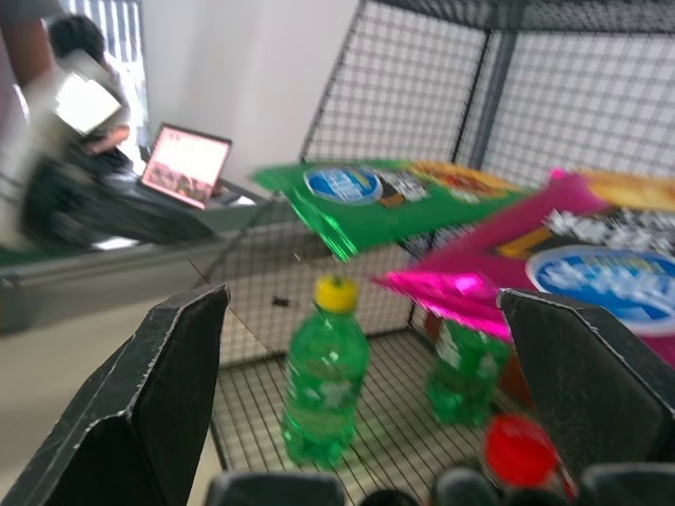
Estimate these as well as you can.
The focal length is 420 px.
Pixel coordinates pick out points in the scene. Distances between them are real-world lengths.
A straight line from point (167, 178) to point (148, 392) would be 1152 mm long.
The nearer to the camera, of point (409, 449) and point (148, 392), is point (148, 392).
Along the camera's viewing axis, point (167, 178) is 1112 mm out.
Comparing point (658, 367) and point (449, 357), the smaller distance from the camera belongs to point (658, 367).
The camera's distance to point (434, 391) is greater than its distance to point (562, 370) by 328 mm.
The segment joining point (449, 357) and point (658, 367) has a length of 332 mm.
